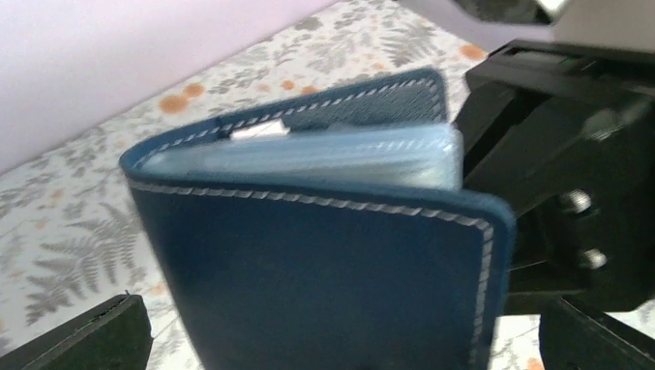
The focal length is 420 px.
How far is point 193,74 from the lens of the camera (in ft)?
2.132

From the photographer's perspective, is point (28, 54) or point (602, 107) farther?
point (28, 54)

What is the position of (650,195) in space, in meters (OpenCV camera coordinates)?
(0.083, 0.003, 0.105)

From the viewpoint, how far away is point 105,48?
0.516 meters

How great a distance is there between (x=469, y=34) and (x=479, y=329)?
83.2 centimetres

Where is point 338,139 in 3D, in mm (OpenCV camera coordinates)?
(2, -10, 91)

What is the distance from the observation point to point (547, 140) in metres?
0.103

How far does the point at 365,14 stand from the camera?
0.798 metres

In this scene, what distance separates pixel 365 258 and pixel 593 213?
0.069 metres

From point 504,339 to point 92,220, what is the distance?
0.480m

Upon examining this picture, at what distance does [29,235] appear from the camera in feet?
1.541

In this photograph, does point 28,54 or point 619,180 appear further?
point 28,54

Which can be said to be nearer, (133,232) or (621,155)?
(621,155)

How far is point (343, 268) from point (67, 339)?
49 millimetres

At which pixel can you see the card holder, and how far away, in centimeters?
[332,274], 8.2 centimeters

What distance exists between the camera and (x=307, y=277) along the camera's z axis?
3.33 inches

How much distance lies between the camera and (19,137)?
0.504 meters

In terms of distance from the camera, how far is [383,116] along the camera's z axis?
0.343ft
